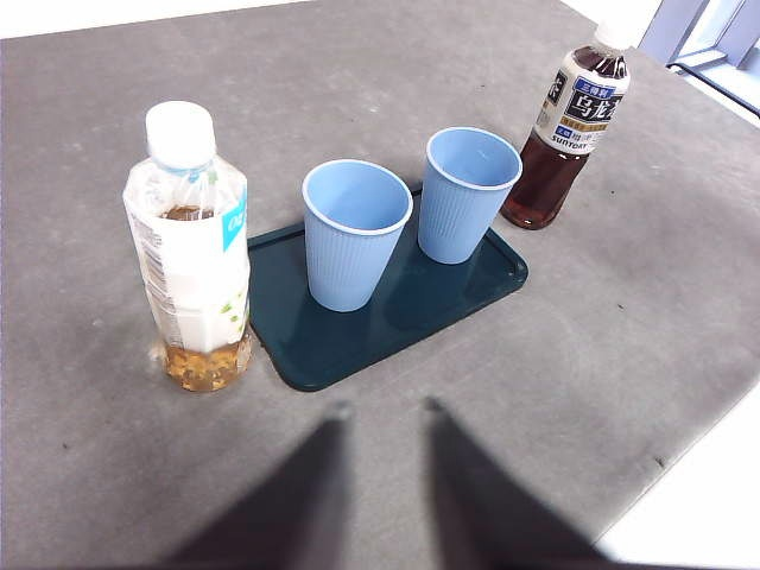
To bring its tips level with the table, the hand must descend 263 mm.
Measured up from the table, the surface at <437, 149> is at 98 mm.
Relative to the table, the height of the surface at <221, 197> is 180 mm.
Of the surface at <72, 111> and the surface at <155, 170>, the surface at <155, 170> is higher.
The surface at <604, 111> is 153 mm above the table.
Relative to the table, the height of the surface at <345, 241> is 101 mm.
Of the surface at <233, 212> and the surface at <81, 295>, the surface at <233, 212> is higher.
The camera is 375 mm above the table.
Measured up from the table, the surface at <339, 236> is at 106 mm.
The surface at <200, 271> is 138 mm above the table.
